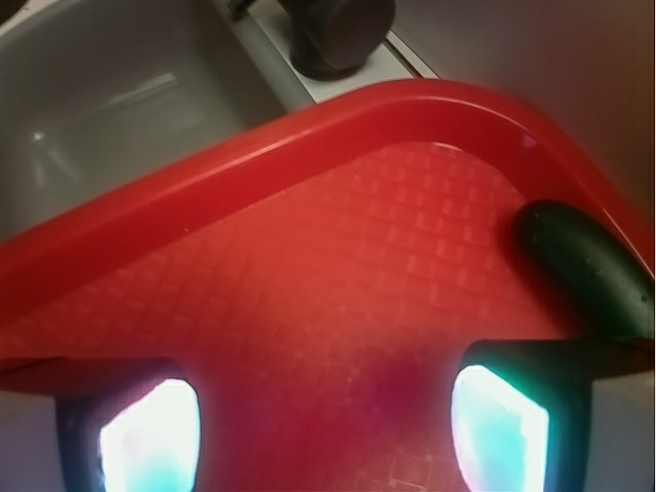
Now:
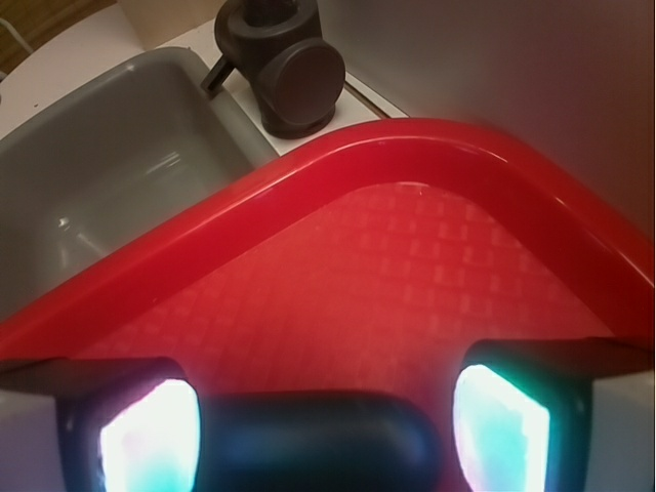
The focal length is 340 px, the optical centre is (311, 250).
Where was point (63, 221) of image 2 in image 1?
[37, 136]
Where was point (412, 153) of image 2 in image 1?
[452, 117]
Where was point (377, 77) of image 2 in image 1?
[412, 32]
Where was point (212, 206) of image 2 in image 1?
[258, 141]
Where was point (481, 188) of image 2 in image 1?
[507, 160]
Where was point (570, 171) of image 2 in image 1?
[585, 158]
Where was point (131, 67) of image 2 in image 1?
out of view
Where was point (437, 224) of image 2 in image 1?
[465, 188]
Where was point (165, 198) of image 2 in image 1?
[159, 123]
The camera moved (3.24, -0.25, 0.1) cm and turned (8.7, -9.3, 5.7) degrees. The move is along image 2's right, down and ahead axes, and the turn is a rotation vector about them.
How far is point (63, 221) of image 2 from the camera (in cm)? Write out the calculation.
In image 1: (37, 136)
Lens distortion: too large to triangulate
Depth ≈ 22.2 cm
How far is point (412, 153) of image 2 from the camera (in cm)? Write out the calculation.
In image 1: (452, 117)
Lens distortion: small
With the camera's turn undone = (452, 117) rotated by (-8.7, 9.3, -5.7) degrees = (500, 149)
Disparity in x = 500 - 412 = 88 px
Pixels from centre = 500 - 311 = 189 px
Depth = (focal length · move right - pixels from centre · move ahead) / disparity = (340 · 3.24 - 189 · 0.1) / 88 = (1101.6 - 18.9) / 88 = 1082.7 / 88 = 12.3 cm
